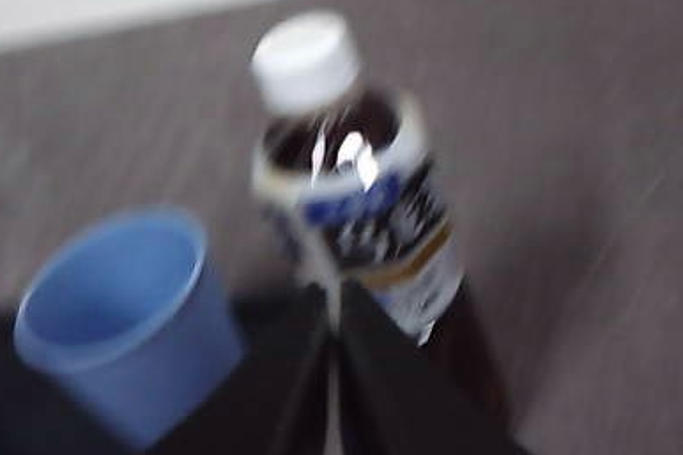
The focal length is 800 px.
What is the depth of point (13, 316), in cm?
50.5
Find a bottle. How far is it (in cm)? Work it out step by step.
Position in the image: (344, 185)
Edge pixels: (262, 205), (433, 160)
Span in the image = sqrt((433 - 262)^2 + (205 - 160)^2) = 177 px
Actual span: about 5.7 cm
Distance from the camera = focal length * actual span / span in the image = 800 * 5.7 / 177 = 25.8 cm
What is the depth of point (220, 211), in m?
0.536
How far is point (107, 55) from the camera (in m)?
0.792
